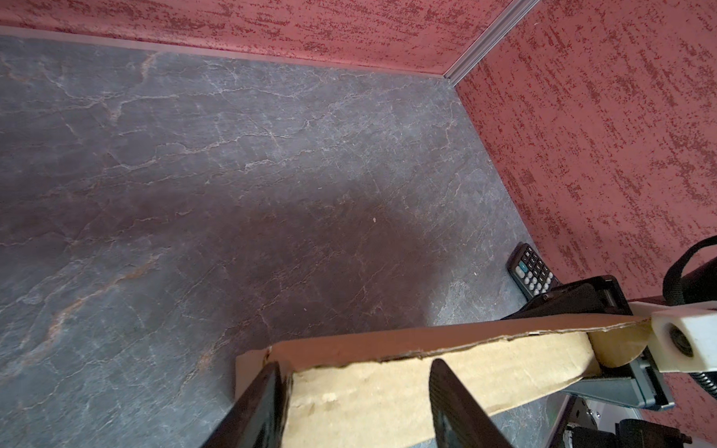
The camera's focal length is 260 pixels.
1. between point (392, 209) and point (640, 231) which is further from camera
point (640, 231)
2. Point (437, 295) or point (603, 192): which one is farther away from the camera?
point (603, 192)
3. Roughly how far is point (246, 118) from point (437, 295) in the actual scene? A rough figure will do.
roughly 38 cm
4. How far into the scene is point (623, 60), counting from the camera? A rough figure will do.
roughly 53 cm
